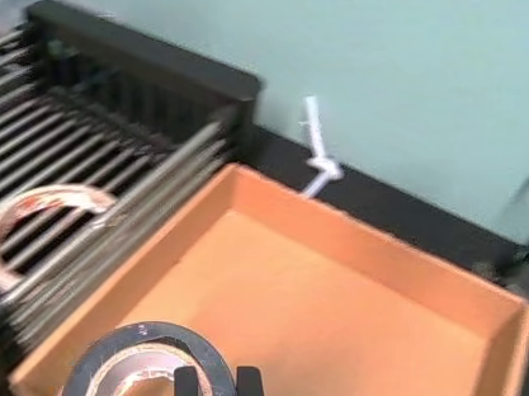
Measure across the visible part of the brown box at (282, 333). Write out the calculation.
Physical size: about 21.2 cm
Edges: (99, 289), (519, 391)
Size in pixels = sqrt((519 - 99)^2 + (391 - 289)^2) = 432 px
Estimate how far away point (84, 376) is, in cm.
17.6
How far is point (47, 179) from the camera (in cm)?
37.6
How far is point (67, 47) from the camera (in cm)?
40.0
